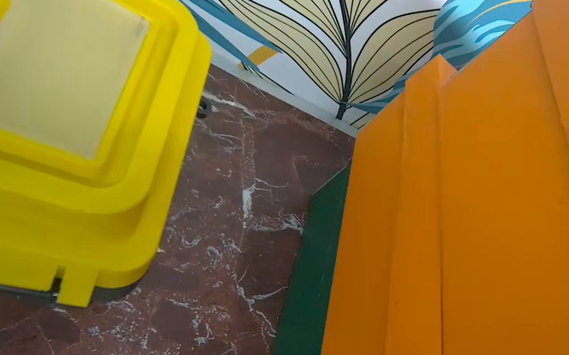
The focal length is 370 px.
1. Checking: how far is point 245,273 from my camera right now? A rough figure will do. Tell me briefly.
397 mm from the camera.
2. From the camera, how far is point 223,274? A rough figure will do. Answer in a sentence.
That's 387 mm.
3. How far into the scene is point 246,190, counting from the camera? A rough figure will do. Answer in a sentence.
The camera is 441 mm from point 246,190.
4. Can you measure point 233,262 to point 245,273? A rough figure will do. Tell me briefly.
Roughly 17 mm.
